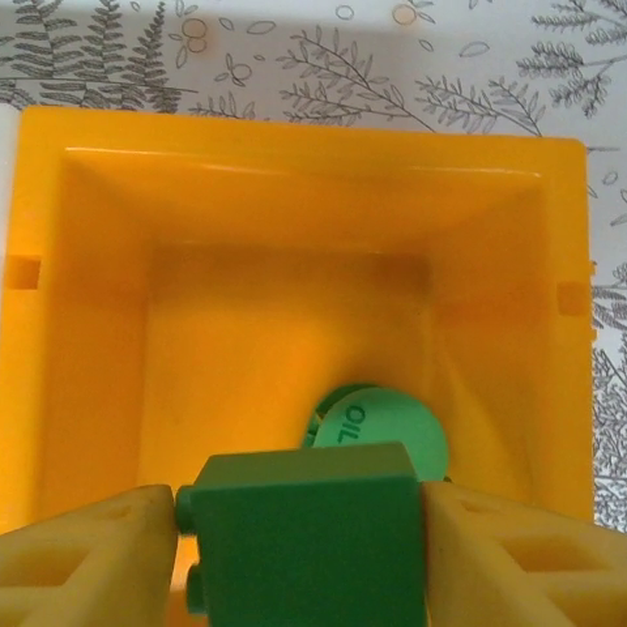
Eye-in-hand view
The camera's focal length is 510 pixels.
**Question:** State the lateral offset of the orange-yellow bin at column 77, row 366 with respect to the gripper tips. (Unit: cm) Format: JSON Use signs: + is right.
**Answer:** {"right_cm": -5.1}

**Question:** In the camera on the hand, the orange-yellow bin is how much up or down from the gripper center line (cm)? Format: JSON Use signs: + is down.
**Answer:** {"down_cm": -1.0}

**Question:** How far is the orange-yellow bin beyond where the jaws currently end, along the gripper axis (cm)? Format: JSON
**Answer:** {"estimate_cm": 3.4}

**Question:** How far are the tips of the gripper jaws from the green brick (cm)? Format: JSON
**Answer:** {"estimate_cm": 1.1}

